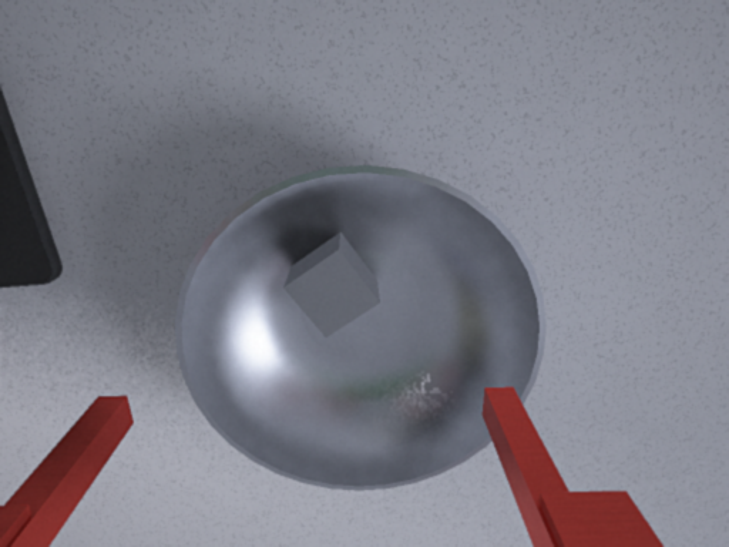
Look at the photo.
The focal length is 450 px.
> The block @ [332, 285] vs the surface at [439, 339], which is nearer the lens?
The block @ [332, 285]
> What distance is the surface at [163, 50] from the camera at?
0.207 m
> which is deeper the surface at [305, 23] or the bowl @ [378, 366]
The bowl @ [378, 366]
